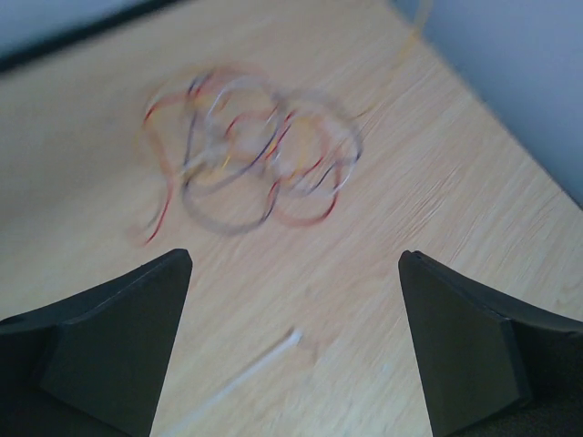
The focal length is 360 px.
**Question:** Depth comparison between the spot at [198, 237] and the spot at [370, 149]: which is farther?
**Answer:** spot at [370, 149]

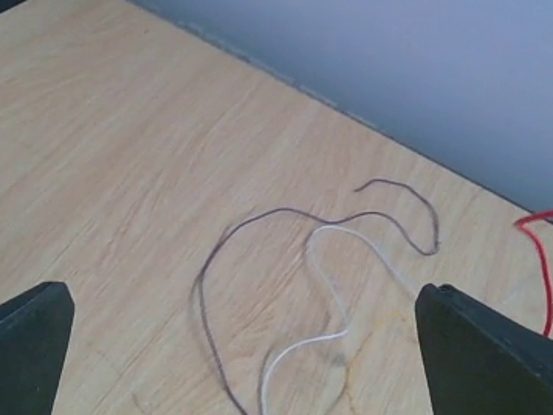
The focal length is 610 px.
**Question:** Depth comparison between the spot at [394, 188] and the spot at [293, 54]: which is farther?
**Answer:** spot at [293, 54]

